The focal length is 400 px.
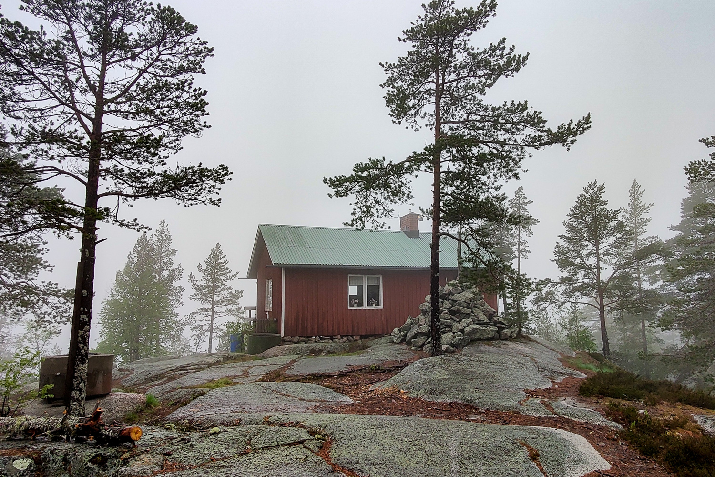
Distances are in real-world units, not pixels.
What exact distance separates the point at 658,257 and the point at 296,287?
728 inches

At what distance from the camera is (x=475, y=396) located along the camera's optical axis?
23.7 ft

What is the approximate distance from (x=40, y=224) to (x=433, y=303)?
867cm

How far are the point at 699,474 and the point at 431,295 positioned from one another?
712 cm

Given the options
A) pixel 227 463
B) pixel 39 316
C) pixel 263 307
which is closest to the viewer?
pixel 227 463

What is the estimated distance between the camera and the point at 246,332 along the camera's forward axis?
18234mm

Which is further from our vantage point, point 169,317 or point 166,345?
point 166,345

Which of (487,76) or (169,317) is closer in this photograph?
(487,76)

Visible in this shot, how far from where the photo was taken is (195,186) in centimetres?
678

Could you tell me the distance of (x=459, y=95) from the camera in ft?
38.0

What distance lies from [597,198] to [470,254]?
1066 cm

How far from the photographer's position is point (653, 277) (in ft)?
113

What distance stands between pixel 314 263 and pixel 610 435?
40.9ft

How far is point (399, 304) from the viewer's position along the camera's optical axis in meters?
18.0

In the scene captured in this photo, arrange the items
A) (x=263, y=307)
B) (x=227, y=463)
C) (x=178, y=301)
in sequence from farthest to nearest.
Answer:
1. (x=178, y=301)
2. (x=263, y=307)
3. (x=227, y=463)

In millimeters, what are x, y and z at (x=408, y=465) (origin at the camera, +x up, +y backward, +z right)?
(-2239, -3963, 501)

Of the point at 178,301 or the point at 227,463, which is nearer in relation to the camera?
the point at 227,463

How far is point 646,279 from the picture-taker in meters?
34.9

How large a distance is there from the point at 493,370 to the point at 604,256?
13.6 meters

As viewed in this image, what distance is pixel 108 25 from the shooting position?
6762mm

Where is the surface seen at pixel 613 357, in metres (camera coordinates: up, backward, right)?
(-6.11, -20.56, 13.11)

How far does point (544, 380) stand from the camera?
28.4 feet

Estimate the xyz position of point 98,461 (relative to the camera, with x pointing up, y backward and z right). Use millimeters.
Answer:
(-2117, -3826, -2462)
